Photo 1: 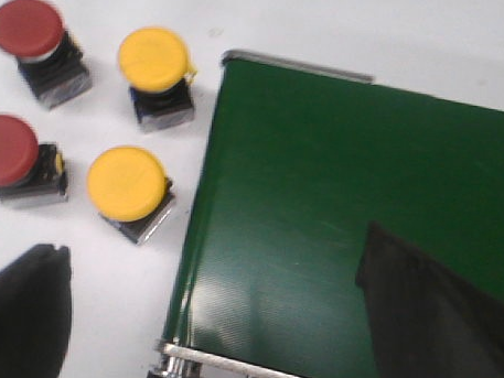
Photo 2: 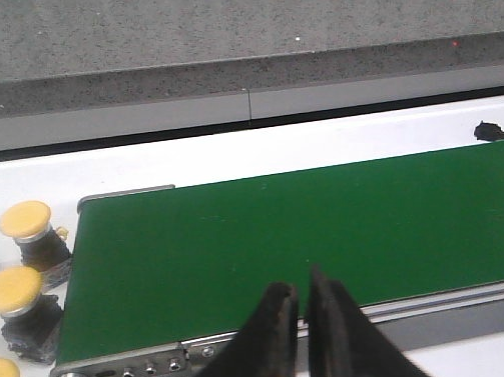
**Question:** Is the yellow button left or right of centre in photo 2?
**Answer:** left

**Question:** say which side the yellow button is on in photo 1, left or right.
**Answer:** left

